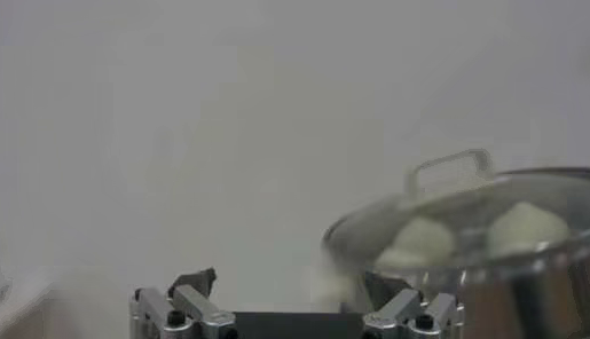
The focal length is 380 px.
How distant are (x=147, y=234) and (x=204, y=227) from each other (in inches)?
3.71

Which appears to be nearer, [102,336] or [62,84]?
[62,84]

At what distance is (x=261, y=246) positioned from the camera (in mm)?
590

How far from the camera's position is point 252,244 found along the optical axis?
1.935 ft

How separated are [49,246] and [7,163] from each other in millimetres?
147

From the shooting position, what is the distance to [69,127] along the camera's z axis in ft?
1.837

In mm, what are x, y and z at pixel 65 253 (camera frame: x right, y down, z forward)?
(-375, 137, 588)

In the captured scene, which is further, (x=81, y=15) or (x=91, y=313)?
(x=91, y=313)

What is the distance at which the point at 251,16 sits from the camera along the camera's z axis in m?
0.540

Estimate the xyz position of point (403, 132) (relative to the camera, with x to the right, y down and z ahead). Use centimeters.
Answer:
(15.8, -5.4, 56.2)

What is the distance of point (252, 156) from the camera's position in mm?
569

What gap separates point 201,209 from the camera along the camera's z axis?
58.1 cm

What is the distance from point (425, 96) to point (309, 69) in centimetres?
17.1

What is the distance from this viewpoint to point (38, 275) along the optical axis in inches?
23.39

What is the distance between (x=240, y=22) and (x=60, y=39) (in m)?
0.269

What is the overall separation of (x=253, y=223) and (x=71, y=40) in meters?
0.384

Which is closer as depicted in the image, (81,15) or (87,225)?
(81,15)

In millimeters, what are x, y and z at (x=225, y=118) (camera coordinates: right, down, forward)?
(-105, -75, 561)

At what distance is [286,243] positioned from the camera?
0.589 m

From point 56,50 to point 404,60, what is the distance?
510 mm

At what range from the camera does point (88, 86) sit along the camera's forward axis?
0.552 m
